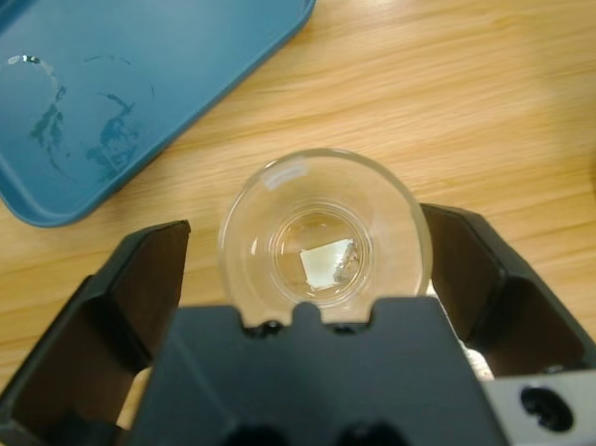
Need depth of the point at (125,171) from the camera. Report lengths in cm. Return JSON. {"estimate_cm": 18.1}
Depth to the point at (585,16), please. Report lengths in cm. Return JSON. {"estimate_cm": 18.9}
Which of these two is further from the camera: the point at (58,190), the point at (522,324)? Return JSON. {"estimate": "point at (58,190)"}
